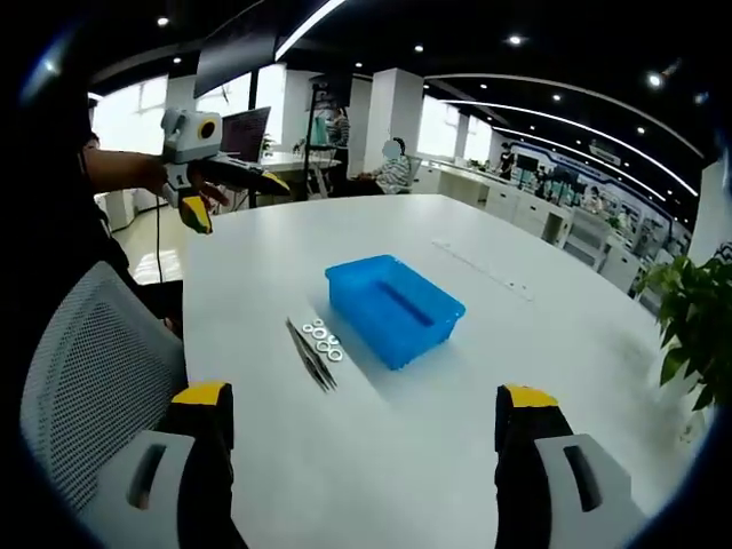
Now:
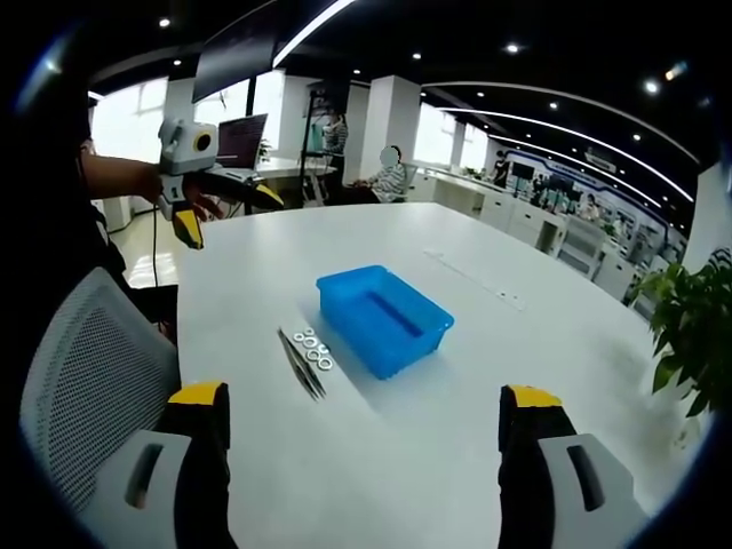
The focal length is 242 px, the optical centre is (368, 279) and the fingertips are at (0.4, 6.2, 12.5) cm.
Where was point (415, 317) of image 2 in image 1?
[426, 306]
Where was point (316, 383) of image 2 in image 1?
[326, 374]
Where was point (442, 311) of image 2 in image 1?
[453, 300]
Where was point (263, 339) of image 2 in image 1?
[271, 331]
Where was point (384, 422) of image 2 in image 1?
[394, 413]
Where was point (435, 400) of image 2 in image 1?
[447, 390]
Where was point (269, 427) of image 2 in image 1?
[277, 420]
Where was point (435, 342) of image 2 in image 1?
[446, 332]
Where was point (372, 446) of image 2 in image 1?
[383, 438]
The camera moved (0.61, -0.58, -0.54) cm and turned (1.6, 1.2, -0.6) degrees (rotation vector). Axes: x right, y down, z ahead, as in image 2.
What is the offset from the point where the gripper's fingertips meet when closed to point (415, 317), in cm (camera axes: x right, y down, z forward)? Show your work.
Same point in image 1: (426, 306)
Lens distortion: small
With the camera's turn undone = (426, 306) rotated by (-1.6, -1.2, 0.6) degrees = (421, 313)
Disparity in x = 421 − 415 = 6 px, too small to triangulate
Depth ≈ 35.4 cm
Right of the camera ≈ 7.1 cm
Down from the camera ≈ 5.7 cm
Offset = (right, down, depth) − fingertips = (7.1, 5.7, 35.4) − (0.4, 6.2, 12.5) = (6.7, -0.5, 22.9) cm
Between the fingers? no
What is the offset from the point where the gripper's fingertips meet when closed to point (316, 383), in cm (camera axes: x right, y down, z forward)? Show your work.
Same point in image 1: (326, 374)
Lens distortion: small
With the camera's turn undone = (326, 374) rotated by (-1.6, -1.2, 0.6) degrees = (319, 382)
Disparity in x = 319 − 316 = 3 px, too small to triangulate
Depth ≈ 25.4 cm
Right of the camera ≈ -6.0 cm
Down from the camera ≈ 11.9 cm
Offset = (right, down, depth) − fingertips = (-6.0, 11.9, 25.4) − (0.4, 6.2, 12.5) = (-6.4, 5.7, 12.9) cm
Between the fingers? no
